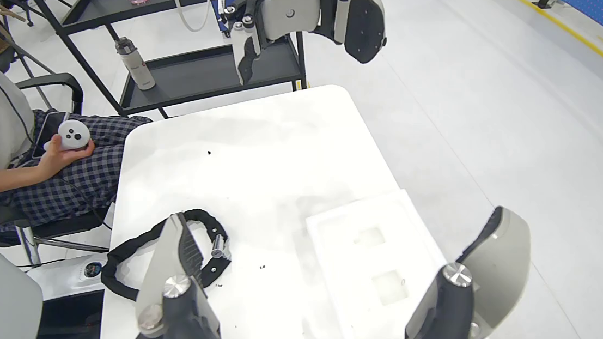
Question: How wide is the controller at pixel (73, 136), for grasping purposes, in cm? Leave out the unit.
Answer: 6.4

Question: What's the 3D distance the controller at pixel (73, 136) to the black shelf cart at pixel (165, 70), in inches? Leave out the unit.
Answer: 24.6

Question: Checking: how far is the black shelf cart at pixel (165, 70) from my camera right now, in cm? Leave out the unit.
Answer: 109.4

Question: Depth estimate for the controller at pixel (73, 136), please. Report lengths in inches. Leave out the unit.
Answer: 24.5

